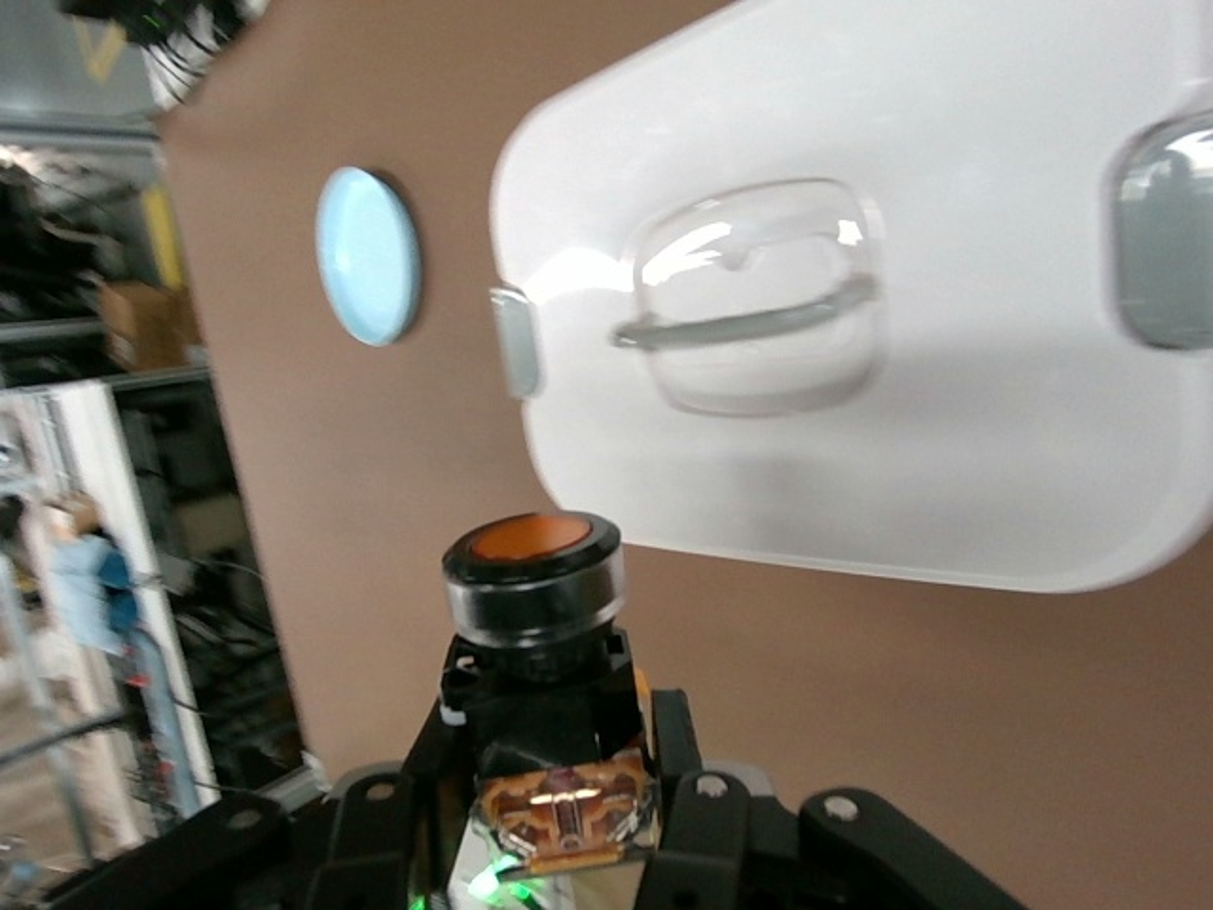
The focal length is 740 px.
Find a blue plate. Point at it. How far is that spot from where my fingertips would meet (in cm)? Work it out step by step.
Where the fingertips would meet: pixel (562, 725), depth ~ 16.4 cm
Blue plate: pixel (368, 254), depth ~ 80.4 cm
Ahead = object depth - fingertip depth = 80.4 - 16.4 = 64.0 cm
Right of the fingertips ~ -25.6 cm
Down from the fingertips ~ -28.3 cm
Straight-line distance = sqrt(ahead**2 + right**2 + down**2) = sqrt(64.0**2 + (-25.6)**2 + (-28.3)**2) = 74.5 cm
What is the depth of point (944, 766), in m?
0.47
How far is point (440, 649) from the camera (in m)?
0.92
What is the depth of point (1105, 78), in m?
0.22
